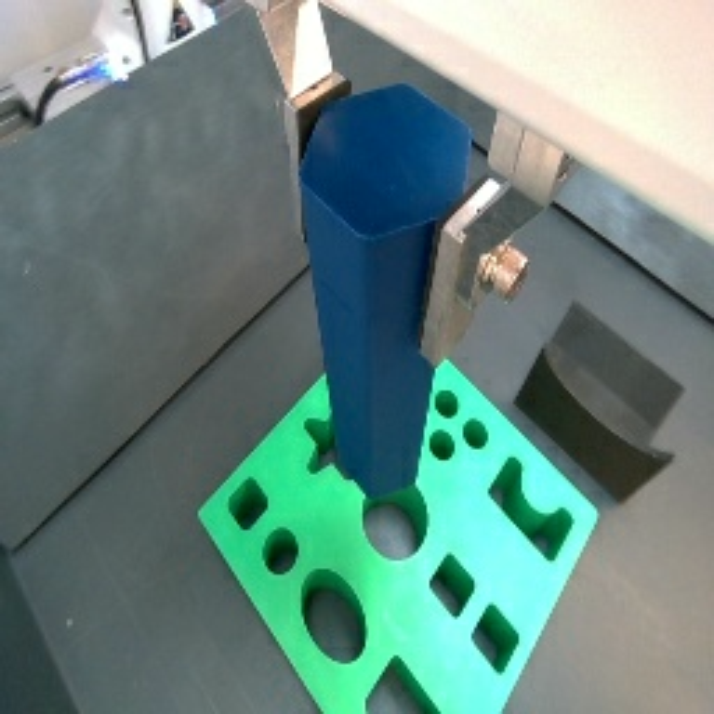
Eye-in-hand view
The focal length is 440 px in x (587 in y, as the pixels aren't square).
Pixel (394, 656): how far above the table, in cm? It's 4.6 centimeters up.
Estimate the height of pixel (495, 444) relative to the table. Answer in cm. Its height is 4.9 centimeters.
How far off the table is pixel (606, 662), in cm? It's 0.0 centimeters up.
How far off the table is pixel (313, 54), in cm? It's 31.2 centimeters up.
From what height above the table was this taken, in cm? It's 38.8 centimeters up.
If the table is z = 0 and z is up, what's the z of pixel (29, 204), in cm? It's 14.8 centimeters up.
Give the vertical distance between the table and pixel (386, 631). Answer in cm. It's 4.9 centimeters up.
